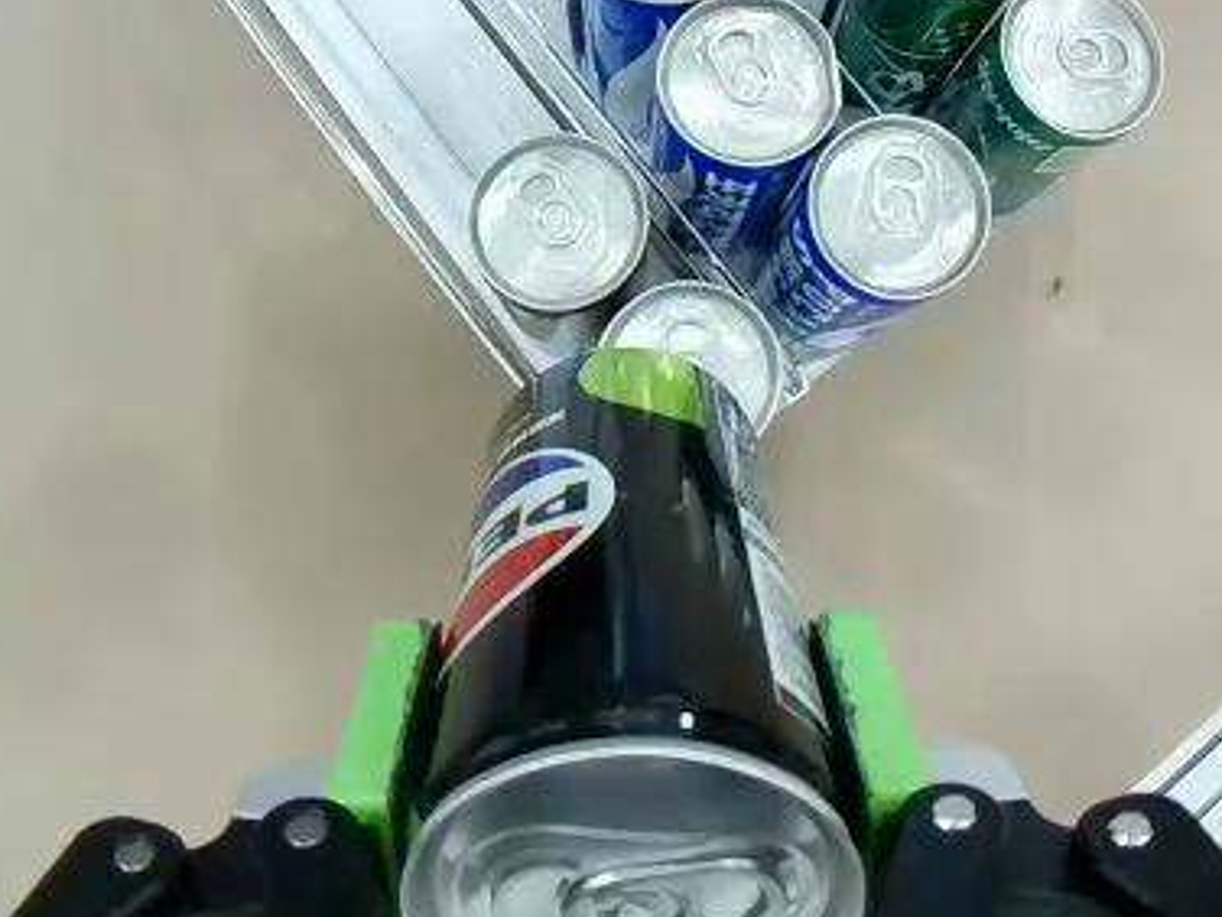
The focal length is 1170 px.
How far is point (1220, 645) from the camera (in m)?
0.436
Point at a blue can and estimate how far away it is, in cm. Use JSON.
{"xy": [745, 73], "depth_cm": 31.8}
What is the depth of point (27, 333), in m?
0.447
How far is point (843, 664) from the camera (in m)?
0.134
